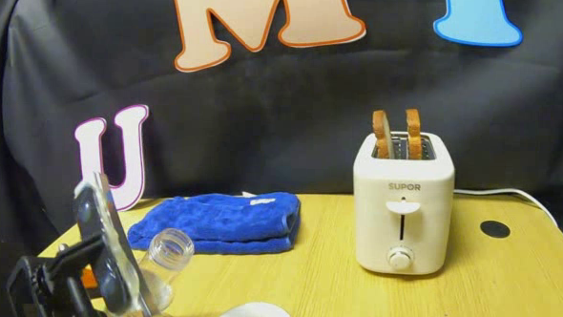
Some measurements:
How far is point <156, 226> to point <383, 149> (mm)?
Somewhere around 462mm.
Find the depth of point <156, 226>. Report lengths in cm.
Its depth is about 57.6cm.
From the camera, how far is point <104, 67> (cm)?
I'd estimate 71.2cm.
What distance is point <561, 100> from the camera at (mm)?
About 391mm.
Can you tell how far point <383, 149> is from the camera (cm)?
Around 41.4cm.
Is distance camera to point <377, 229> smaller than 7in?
Nope
